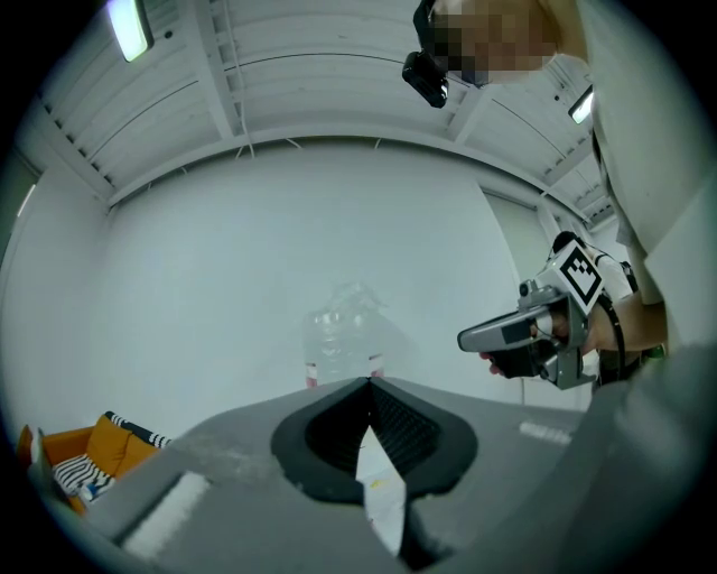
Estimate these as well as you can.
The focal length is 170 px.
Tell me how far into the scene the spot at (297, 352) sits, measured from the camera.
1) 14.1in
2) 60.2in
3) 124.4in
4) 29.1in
4
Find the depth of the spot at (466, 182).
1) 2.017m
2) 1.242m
2
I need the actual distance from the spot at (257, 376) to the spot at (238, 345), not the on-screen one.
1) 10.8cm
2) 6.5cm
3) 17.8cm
3
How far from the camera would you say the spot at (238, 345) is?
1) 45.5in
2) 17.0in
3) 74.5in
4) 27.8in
4
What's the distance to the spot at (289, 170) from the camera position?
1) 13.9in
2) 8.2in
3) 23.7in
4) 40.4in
4
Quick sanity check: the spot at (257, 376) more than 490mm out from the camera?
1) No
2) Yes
2
